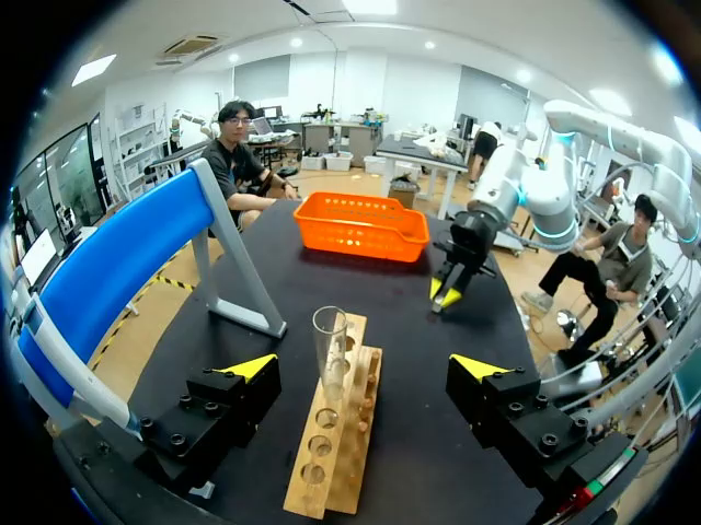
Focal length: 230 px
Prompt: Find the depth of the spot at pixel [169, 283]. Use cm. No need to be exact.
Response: About 139cm.

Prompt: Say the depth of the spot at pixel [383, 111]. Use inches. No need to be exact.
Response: About 157in.

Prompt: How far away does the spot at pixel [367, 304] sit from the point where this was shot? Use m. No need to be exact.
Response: About 0.42m.

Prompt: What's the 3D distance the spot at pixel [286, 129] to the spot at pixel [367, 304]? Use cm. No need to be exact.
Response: About 540cm.

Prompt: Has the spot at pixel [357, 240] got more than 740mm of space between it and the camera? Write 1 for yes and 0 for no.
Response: 0

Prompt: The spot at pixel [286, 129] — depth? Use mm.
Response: About 4320mm.

